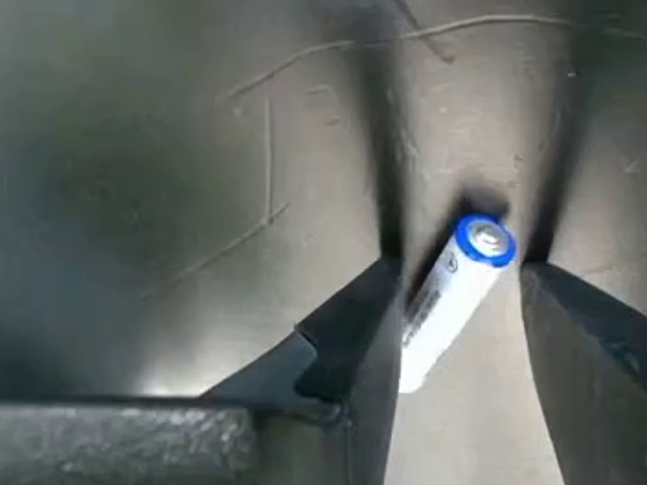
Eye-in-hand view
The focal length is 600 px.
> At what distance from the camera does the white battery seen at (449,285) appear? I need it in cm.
10
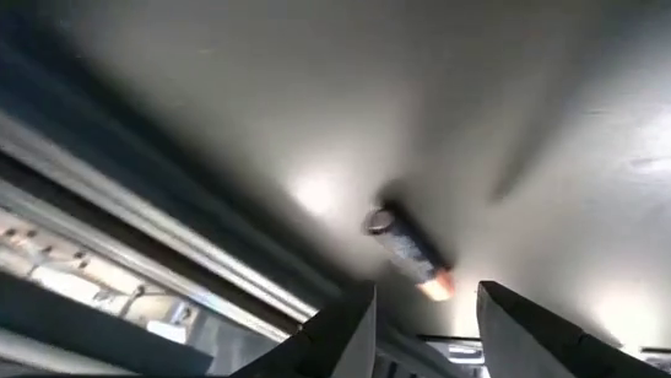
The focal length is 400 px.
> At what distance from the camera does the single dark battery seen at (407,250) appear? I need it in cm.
12
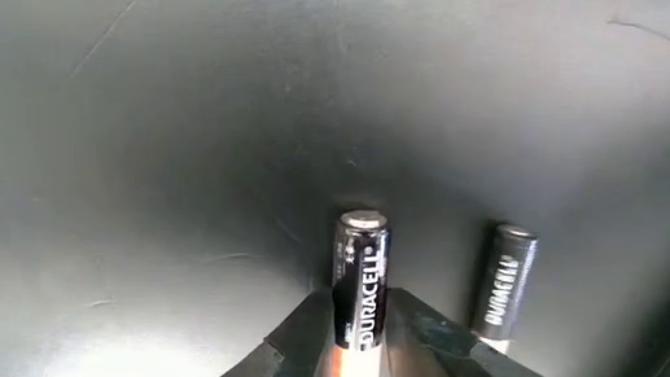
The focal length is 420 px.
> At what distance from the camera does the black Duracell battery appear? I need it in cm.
10
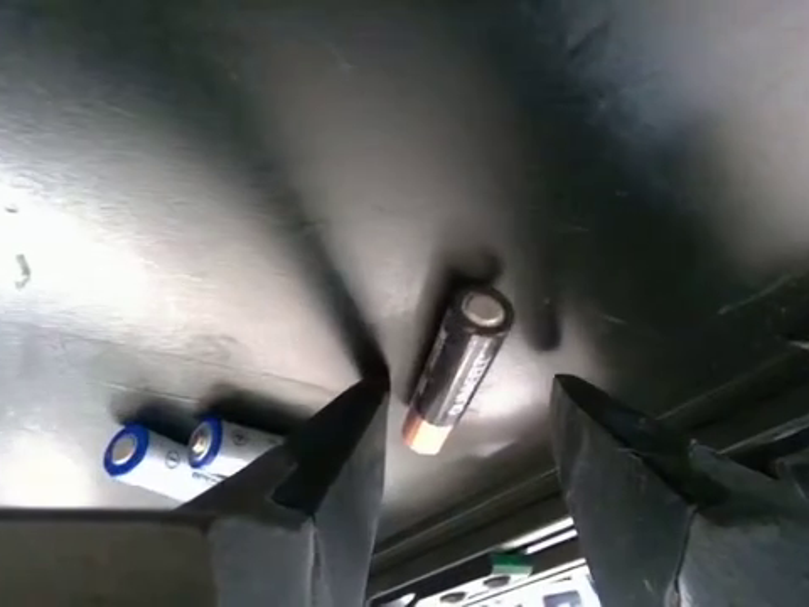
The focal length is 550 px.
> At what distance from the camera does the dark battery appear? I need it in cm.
9
